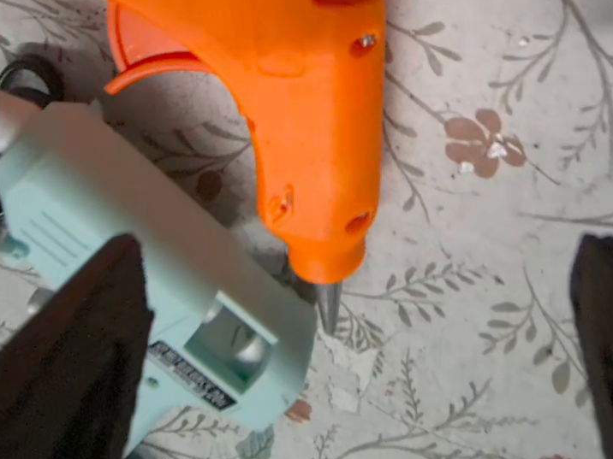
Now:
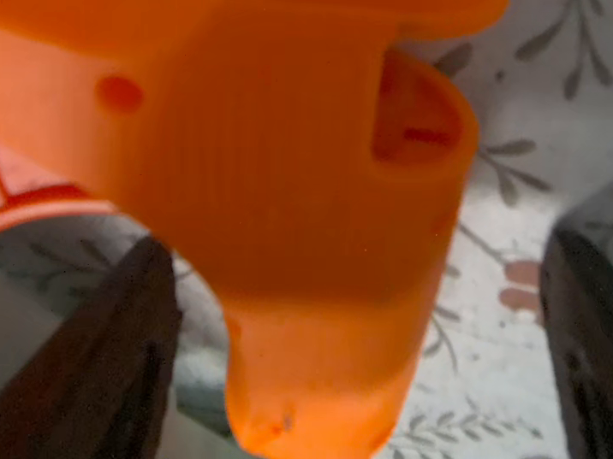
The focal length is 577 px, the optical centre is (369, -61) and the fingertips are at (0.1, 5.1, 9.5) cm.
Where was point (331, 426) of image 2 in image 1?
[317, 203]
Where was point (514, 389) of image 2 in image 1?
[473, 236]
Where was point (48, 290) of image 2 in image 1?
[158, 164]
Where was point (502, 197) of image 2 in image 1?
[432, 68]
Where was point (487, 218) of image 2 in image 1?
[424, 85]
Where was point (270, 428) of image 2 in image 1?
[280, 208]
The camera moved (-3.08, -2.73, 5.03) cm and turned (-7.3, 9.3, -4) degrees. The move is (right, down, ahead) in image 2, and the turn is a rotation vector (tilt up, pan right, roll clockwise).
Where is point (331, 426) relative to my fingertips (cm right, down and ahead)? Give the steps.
In image 1: (317, 203)
Lens distortion: small
Without the rotation = (317, 203) rotated by (7.3, -9.3, 4) degrees = (209, 118)
Shift in y = 118 − 426 = -308 px
Pixels from centre = 118 − (-61) = 179 px
Depth = (focal length × move down − pixels from centre × move ahead) / shift = (577 × (-2.73) − 179 × 5.03) / (-308) = (-1575.21 − 900.37) / (-308) = -2475.58 / (-308) = 8.0 cm
Right of the camera ≈ -0.5 cm
Down from the camera ≈ 6.4 cm
From the fingertips = (right, down, depth) − fingertips = (-0.5, 6.4, 8.0) − (0.1, 5.1, 9.5) = (-0.6, 1.3, -1.5) cm
Between the fingers? yes
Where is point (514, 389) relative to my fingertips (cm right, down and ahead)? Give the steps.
In image 1: (473, 236)
Lens distortion: small
Without the rotation = (473, 236) rotated by (7.3, -9.3, 4) degrees = (358, 148)
Shift in y = 148 − 389 = -241 px
Pixels from centre = 148 − (-61) = 209 px
Depth = (focal length × move down − pixels from centre × move ahead) / shift = (577 × (-2.73) − 209 × 5.03) / (-241) = (-1575.21 − 1051.27) / (-241) = -2626.48 / (-241) = 10.9 cm
Right of the camera ≈ 2.7 cm
Down from the camera ≈ 8.0 cm
From the fingertips = (right, down, depth) − fingertips = (2.7, 8.0, 10.9) − (0.1, 5.1, 9.5) = (2.6, 2.9, 1.4) cm
Between the fingers? no
